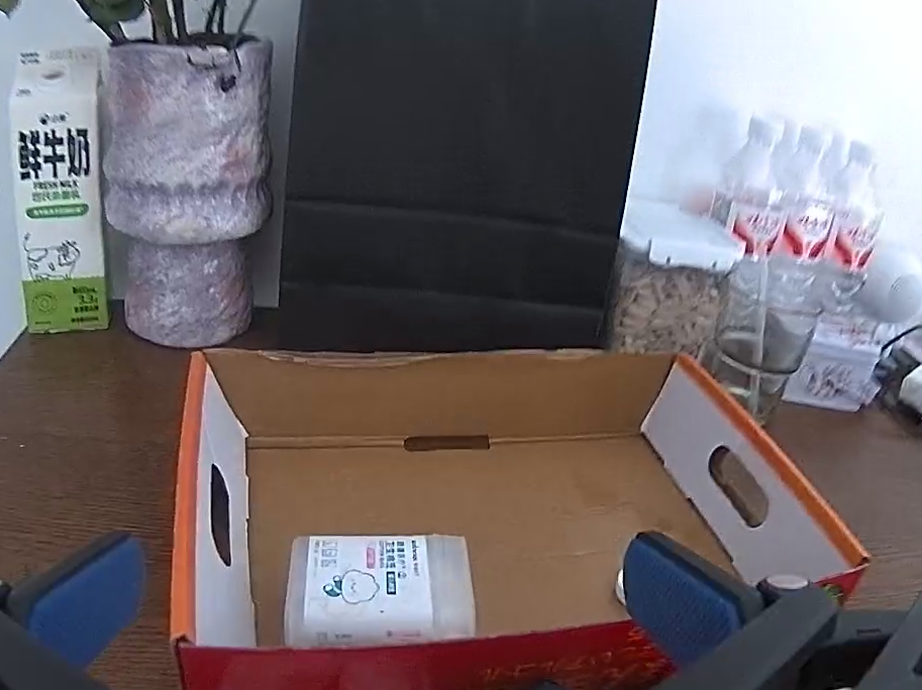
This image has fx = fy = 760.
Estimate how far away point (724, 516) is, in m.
0.428
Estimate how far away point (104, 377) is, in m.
0.548
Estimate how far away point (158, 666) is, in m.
0.322
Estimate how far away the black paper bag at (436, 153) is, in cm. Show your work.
Physical size: about 25.1 cm
Endpoints: (288, 135), (629, 178)
Size in the image = sqrt((629 - 288)^2 + (178 - 135)^2) = 344 px
Depth = focal length * physical size / size in the image = 760 * 25.1 / 344 = 55.5 cm
